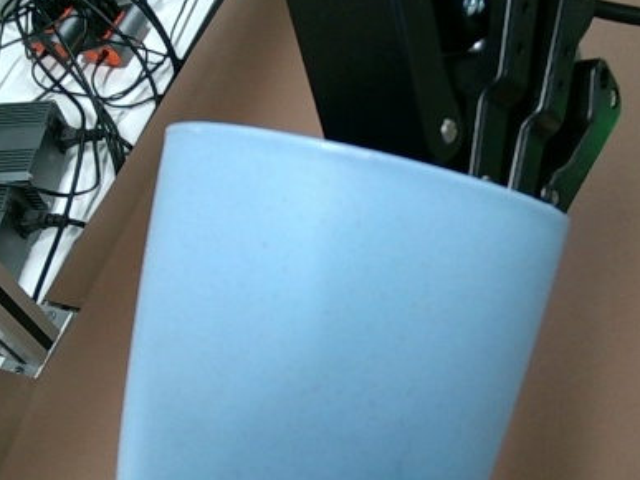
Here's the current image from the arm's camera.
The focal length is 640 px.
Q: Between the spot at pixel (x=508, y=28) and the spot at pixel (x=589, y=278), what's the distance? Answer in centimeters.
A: ~48.7 centimeters
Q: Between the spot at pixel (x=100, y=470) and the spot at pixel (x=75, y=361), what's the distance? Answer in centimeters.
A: ~10.8 centimeters
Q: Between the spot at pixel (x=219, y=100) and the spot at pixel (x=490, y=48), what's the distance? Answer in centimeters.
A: ~64.1 centimeters
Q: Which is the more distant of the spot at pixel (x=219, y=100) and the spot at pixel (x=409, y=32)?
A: the spot at pixel (x=219, y=100)
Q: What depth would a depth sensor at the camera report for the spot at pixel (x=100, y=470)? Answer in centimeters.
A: ~51.7 centimeters
